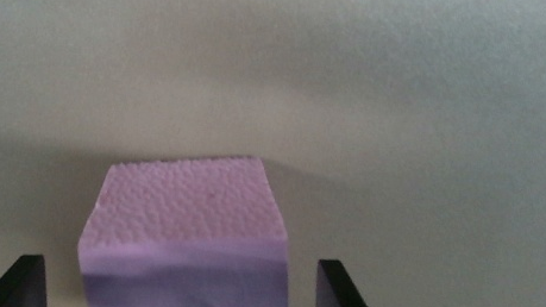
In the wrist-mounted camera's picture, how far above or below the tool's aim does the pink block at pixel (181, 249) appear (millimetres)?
Up: 26 millimeters.
